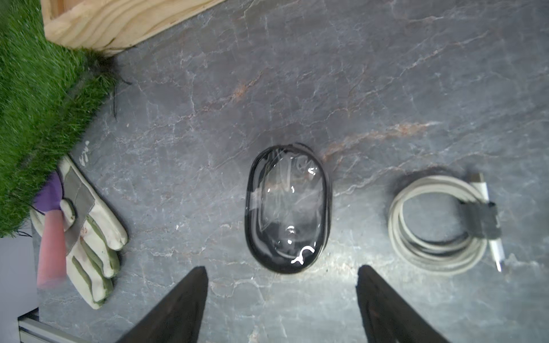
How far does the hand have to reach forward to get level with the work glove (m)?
0.143 metres
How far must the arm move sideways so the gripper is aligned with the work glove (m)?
0.257 metres left
